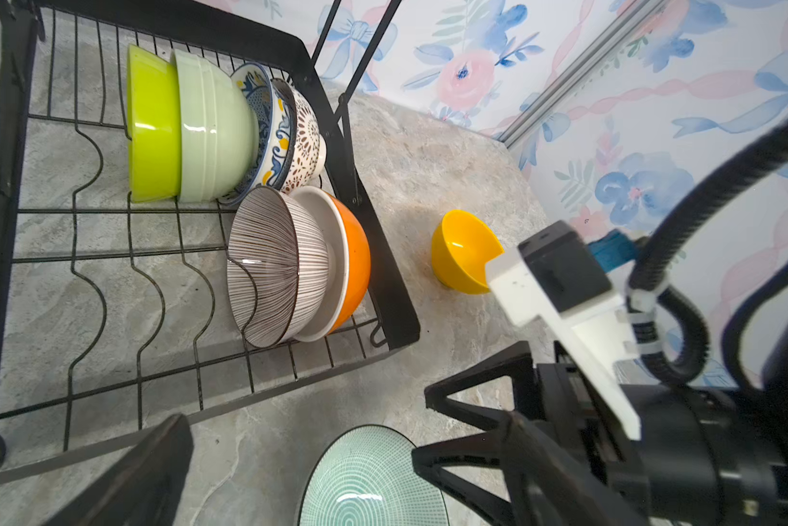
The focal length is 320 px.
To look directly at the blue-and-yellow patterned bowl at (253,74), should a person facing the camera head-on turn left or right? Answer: right
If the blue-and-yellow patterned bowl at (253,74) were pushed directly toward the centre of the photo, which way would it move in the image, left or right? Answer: right
